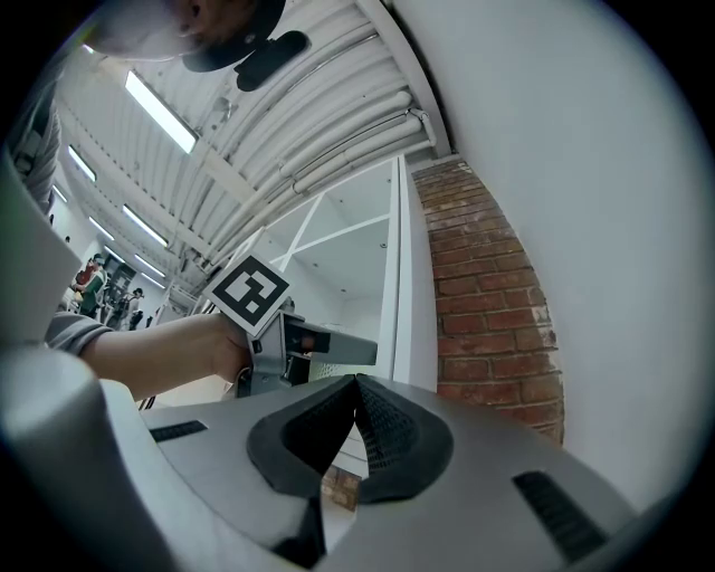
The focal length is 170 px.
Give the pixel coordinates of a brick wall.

(492,301)

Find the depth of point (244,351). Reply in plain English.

The distance between the lens and point (244,351) is 5.3 in.

